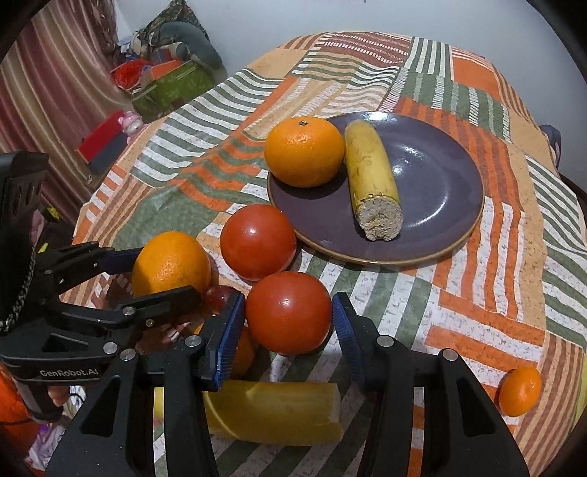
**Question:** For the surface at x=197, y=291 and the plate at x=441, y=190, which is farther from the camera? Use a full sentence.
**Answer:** Of the surface at x=197, y=291 and the plate at x=441, y=190, the more distant from the viewpoint is the plate at x=441, y=190.

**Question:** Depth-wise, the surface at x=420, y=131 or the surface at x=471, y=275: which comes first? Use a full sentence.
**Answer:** Of the two, the surface at x=420, y=131 and the surface at x=471, y=275, the one nearest the camera is the surface at x=471, y=275.

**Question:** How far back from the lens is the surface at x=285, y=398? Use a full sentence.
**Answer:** The distance from the camera to the surface at x=285, y=398 is 8.2 cm.

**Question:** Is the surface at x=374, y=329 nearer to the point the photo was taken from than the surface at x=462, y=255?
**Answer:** yes

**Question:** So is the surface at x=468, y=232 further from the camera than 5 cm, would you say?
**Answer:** yes

